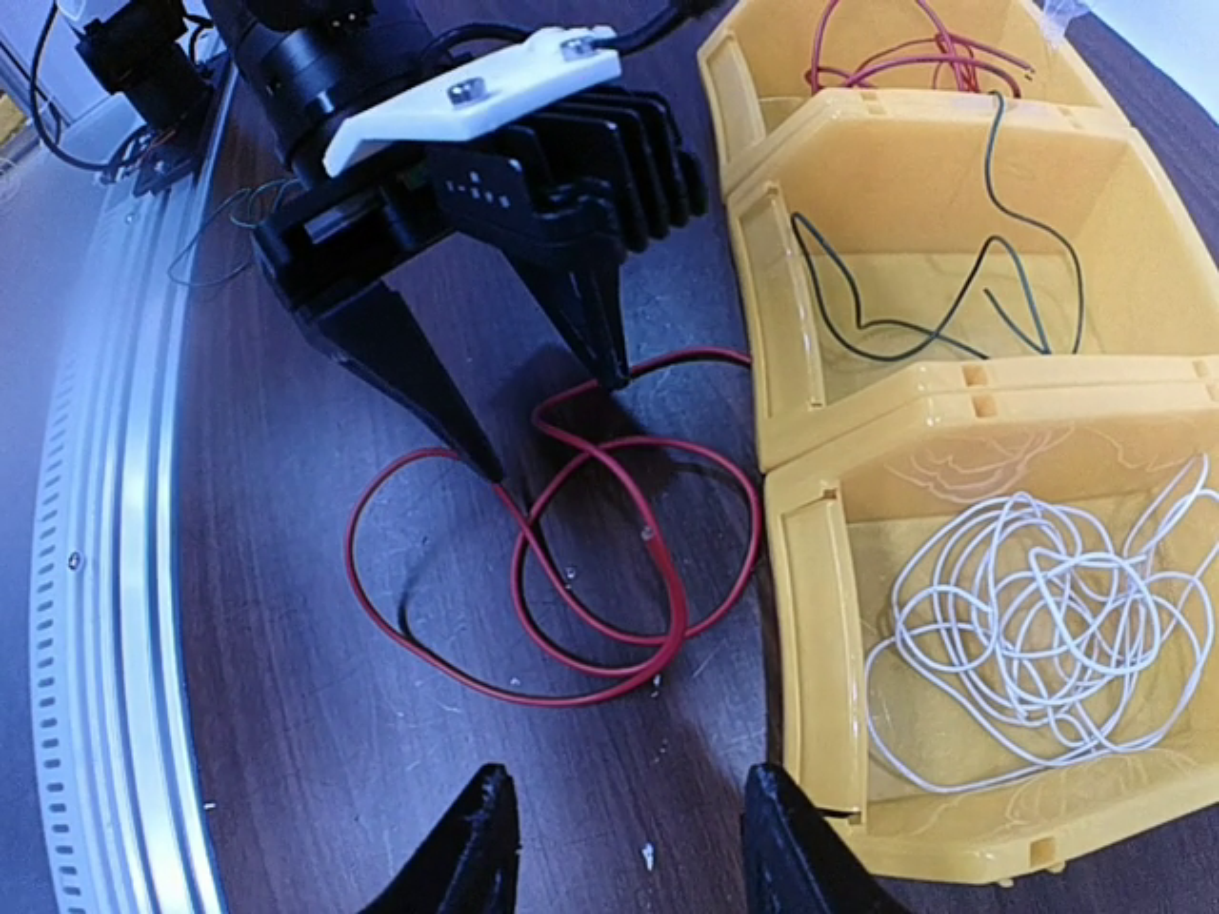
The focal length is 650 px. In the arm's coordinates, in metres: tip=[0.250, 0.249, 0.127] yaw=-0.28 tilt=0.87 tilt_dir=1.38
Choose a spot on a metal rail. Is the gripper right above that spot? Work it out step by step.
Metal rail: pixel (96, 478)
Spot straight below the gripper: (670, 769)
Gap right in the image ≈ -0.313 m
Gap up in the image ≈ 0.123 m
Image right, in the arm's axes = (cos(yaw), sin(yaw)) = (cos(-0.28), sin(-0.28)) = (0.961, -0.276)
Image up, in the arm's axes = (-sin(yaw), cos(yaw)) = (0.276, 0.961)
Move = gap right × image right + gap up × image up = -0.313 × (0.961, -0.276) + 0.123 × (0.276, 0.961) = (-0.267, 0.205) m
Goal = tip + move = (0.250, 0.249) + (-0.267, 0.205) = (-0.017, 0.454) m
Distance to move = √((-0.267)² + 0.205²) = 0.337 m
Lined up (within 0.02 m)? 0.337 ≥ 0.02, so no
